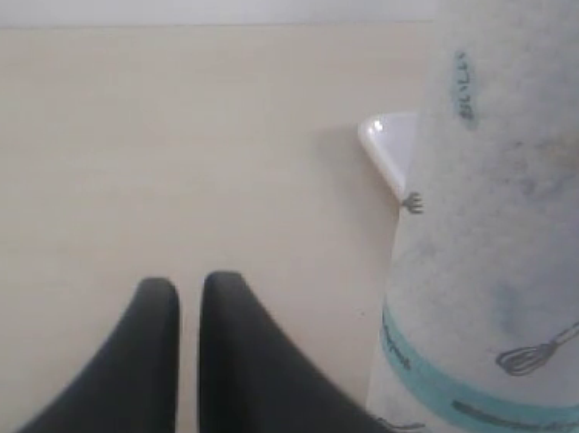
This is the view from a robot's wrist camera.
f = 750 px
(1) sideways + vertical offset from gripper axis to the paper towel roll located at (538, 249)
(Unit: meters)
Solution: 0.093 to the right, 0.023 down
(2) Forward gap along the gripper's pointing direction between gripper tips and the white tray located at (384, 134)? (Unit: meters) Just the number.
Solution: 0.380
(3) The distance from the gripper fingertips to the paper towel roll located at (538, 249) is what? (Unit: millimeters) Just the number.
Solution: 128
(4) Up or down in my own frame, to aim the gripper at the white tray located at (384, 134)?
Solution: down
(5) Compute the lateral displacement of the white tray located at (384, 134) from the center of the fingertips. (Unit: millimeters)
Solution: 129 to the right
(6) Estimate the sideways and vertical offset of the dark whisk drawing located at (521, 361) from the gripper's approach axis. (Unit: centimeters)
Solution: 9.8 to the right, 6.4 down
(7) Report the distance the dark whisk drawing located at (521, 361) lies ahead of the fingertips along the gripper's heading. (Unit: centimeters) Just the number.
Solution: 9.3
